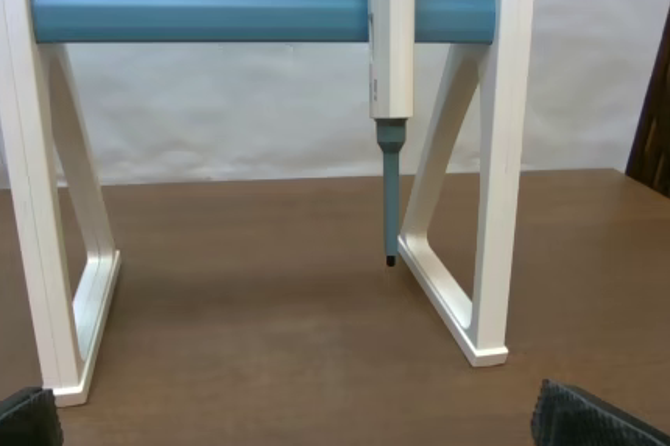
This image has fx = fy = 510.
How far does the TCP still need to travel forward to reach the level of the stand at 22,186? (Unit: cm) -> Around 18.0 cm.
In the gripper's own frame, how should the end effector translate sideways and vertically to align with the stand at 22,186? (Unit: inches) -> 6.0 in to the left, 1.2 in down.
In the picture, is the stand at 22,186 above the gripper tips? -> Yes.
